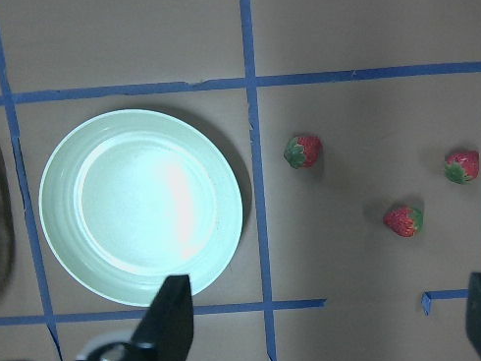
* **the plate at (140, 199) camera range:** 18.3 inches.
* **TCP lateral offset to the plate:** Left: 6.9 inches.
